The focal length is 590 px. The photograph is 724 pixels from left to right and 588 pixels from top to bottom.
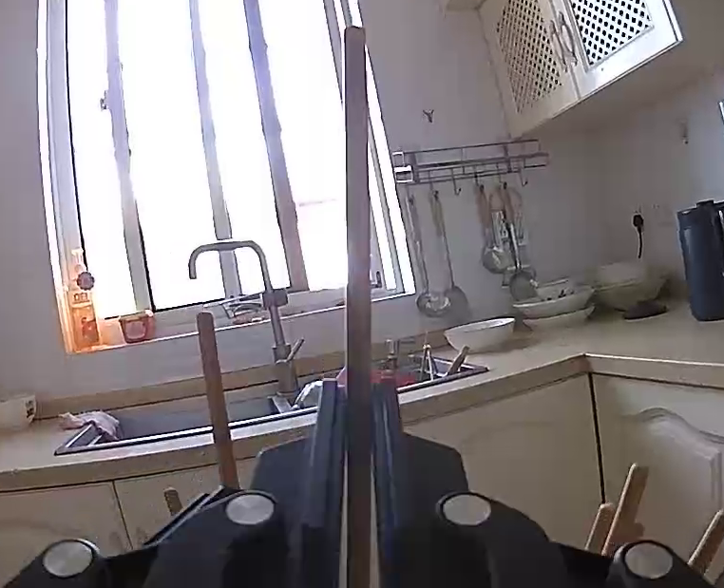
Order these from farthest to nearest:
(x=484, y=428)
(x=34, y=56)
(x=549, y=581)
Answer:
(x=34, y=56)
(x=484, y=428)
(x=549, y=581)

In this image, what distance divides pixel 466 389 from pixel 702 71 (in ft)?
2.976

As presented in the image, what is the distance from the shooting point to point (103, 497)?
823mm

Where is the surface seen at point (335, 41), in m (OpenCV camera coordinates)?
(-0.076, -0.740, 1.612)

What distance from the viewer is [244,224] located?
5.104 feet

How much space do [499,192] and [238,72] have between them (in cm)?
81.8

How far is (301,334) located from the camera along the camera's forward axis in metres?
1.427

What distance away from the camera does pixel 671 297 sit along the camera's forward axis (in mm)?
1433

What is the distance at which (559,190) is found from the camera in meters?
1.631

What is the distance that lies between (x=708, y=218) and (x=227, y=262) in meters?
1.144

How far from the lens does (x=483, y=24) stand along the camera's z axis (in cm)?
160.2

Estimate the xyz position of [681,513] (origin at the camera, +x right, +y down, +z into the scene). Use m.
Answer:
(0.516, 0.365, 0.805)

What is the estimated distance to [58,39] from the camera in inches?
55.40

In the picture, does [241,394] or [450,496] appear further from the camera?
[241,394]

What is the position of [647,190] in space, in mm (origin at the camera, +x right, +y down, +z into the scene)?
(817, -284, 1519)

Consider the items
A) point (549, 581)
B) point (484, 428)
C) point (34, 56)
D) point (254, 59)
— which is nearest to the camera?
point (549, 581)

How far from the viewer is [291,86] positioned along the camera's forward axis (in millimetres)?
1600

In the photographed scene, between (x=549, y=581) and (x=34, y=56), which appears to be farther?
(x=34, y=56)

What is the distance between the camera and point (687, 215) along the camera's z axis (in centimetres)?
100.8

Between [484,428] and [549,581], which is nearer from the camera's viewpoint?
[549,581]

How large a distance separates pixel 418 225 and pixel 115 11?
1088 mm

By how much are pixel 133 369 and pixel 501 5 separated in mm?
1392

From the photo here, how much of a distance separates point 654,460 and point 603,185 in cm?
102.4
